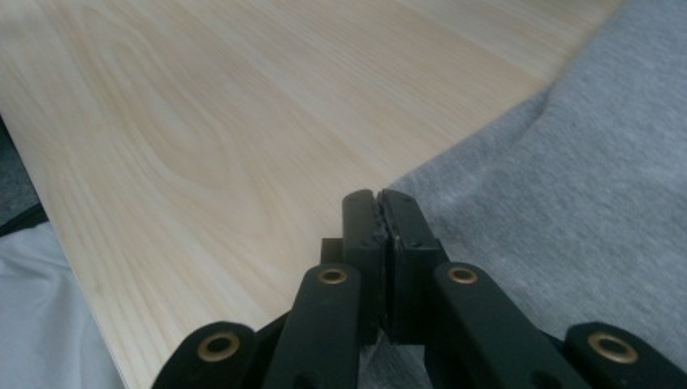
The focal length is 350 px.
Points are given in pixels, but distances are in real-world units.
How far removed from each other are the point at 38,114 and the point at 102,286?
0.11 meters

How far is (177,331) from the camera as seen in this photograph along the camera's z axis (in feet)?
0.39

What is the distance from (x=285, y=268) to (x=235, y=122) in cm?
7.4

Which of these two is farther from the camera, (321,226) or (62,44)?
(62,44)

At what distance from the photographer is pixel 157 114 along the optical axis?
0.17 meters

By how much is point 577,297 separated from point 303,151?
0.11 m

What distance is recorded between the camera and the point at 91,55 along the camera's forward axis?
0.641 feet

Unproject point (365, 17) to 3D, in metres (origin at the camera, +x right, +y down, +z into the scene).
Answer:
(0.012, -0.097, 0.193)

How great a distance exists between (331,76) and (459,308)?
5.45 inches

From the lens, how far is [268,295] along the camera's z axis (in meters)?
0.12

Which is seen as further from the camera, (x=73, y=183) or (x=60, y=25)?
(x=60, y=25)

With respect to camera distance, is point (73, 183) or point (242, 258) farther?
point (73, 183)

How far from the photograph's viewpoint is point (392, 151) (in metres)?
0.15

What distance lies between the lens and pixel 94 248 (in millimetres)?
137

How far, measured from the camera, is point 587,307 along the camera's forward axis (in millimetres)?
103

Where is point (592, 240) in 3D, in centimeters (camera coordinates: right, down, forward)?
(8.8, 1.6, 12.3)

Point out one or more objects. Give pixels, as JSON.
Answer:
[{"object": "shorts", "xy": [585, 162]}]

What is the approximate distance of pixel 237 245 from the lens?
0.428 feet
